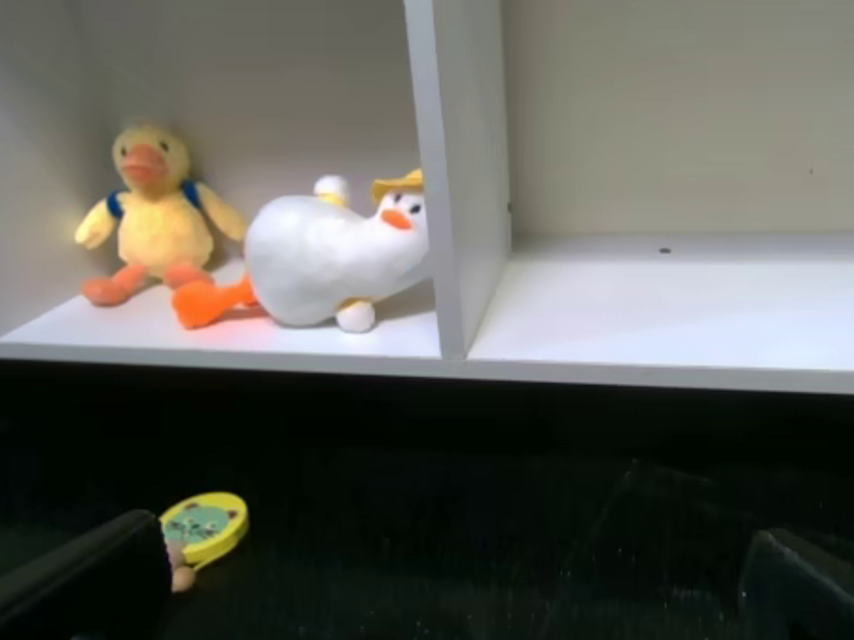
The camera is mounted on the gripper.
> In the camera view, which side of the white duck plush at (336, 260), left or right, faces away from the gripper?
left
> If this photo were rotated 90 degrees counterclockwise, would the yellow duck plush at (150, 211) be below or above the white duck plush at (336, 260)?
below
